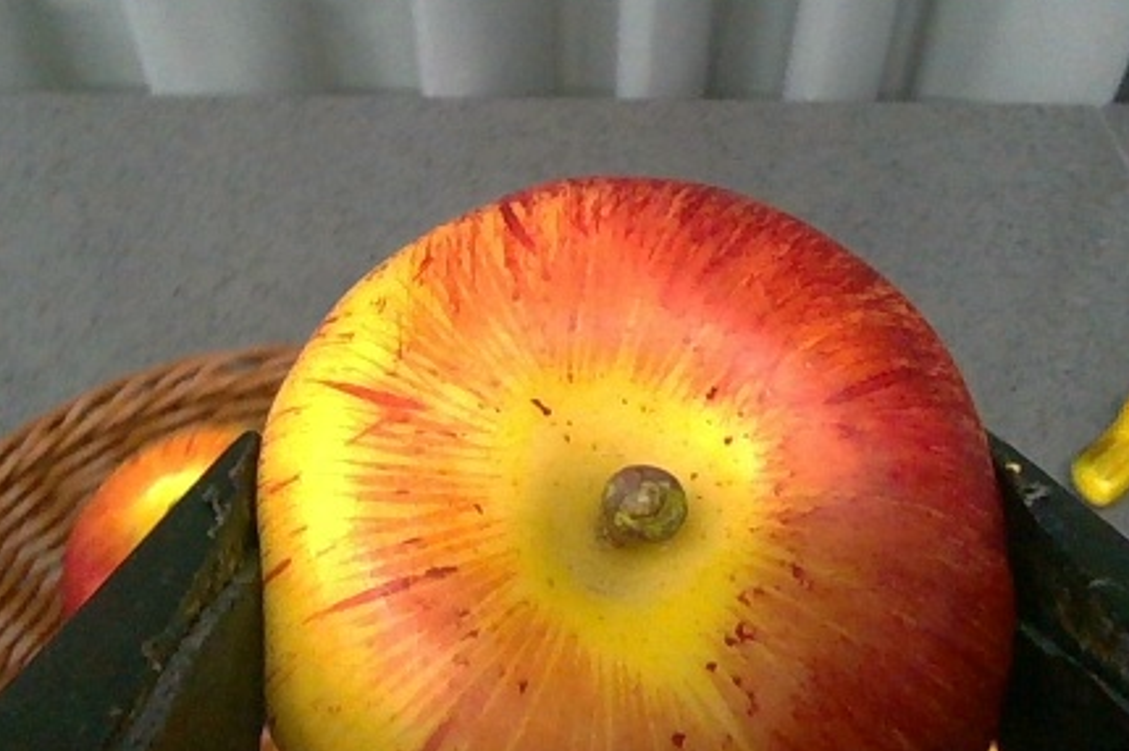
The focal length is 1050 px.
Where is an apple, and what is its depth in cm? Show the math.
Pixel: (626, 487)
Opposite edges: (261, 509), (999, 509)
Span in pixels = 999 − 261 = 738 px
Actual span ≈ 5.9 cm
Distance from the camera = focal length × actual span / span in pixels = 1050 × 5.9 / 738 = 8.4 cm
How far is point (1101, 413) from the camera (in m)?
0.376
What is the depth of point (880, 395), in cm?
8.3
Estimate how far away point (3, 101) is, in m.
0.542
